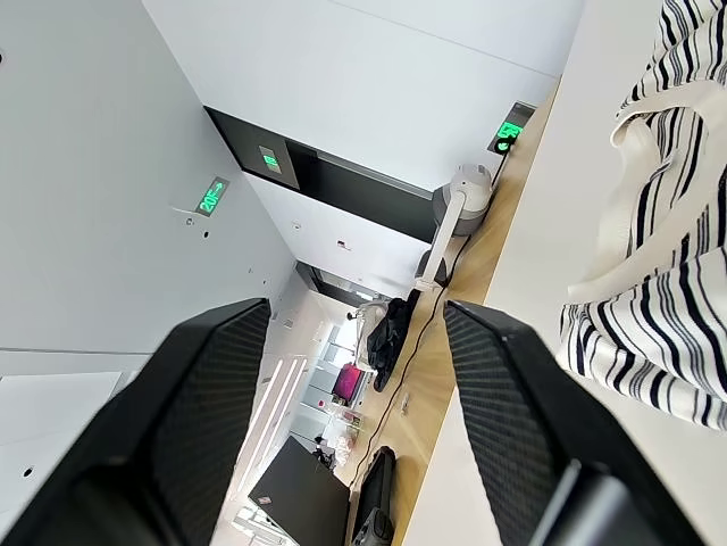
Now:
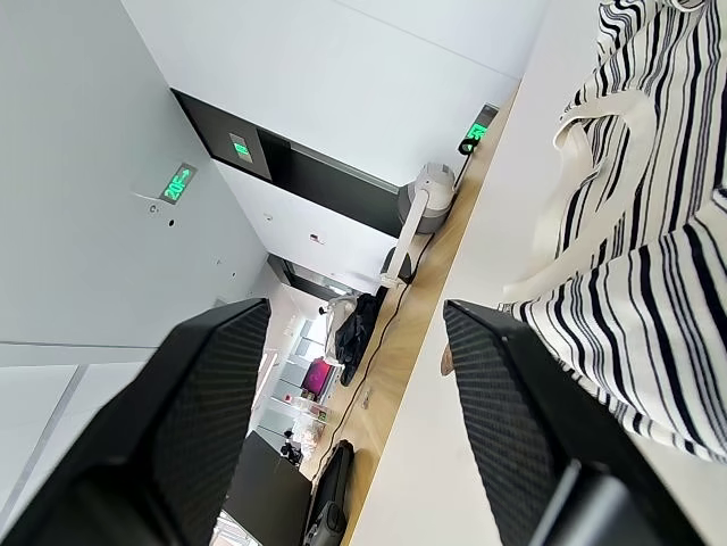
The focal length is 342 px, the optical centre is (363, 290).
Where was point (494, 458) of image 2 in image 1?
on the gripper
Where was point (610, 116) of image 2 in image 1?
[675, 109]
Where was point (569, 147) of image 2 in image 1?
[631, 142]
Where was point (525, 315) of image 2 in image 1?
[605, 316]
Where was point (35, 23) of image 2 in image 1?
[77, 48]
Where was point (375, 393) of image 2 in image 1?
[415, 398]
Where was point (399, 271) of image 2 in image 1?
[435, 274]
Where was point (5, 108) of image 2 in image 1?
[52, 131]
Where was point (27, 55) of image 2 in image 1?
[71, 79]
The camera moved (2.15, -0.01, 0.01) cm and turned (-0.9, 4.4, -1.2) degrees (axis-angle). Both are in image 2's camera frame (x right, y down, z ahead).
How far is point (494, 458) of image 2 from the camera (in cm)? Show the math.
In image 1: it moves with the camera, so can't triangulate
Depth by eye ≈ 7.4 cm
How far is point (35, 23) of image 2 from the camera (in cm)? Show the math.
In image 1: (77, 48)
Lens distortion: too large to triangulate
Depth by eye ≈ 143.5 cm
